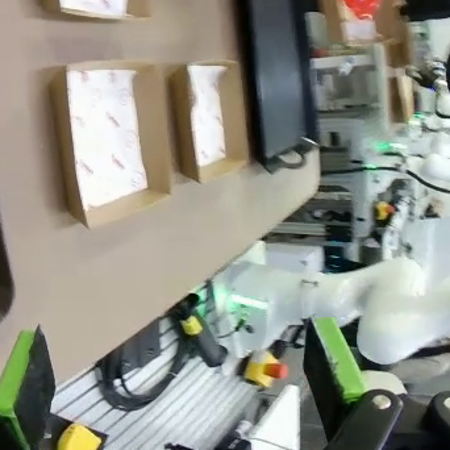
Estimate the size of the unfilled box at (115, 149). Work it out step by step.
Real size ≈ 15.3 cm
Opposite edges: (104, 62), (124, 217)
Apparent size = sqrt((124 - 104)^2 + (217 - 62)^2) = 156 px
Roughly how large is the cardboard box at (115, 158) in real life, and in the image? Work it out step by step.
Real size ≈ 15.3 cm
Opposite edges: (104, 62), (123, 216)
Apparent size = sqrt((123 - 104)^2 + (216 - 62)^2) = 155 px
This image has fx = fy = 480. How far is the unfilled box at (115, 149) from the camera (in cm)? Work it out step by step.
Depth = focal length * real size / apparent size = 480 * 15.3 / 156 = 47.1 cm
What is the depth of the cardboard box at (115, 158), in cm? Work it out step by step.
Depth = focal length * real size / apparent size = 480 * 15.3 / 155 = 47.4 cm
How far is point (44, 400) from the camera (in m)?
0.120
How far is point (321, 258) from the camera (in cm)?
263.3
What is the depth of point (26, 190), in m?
0.391
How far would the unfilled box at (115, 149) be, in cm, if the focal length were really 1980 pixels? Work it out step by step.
Depth = focal length * real size / apparent size = 1980 * 15.3 / 156 = 194.2 cm
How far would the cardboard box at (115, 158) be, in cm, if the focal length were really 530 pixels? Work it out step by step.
Depth = focal length * real size / apparent size = 530 * 15.3 / 155 = 52.3 cm
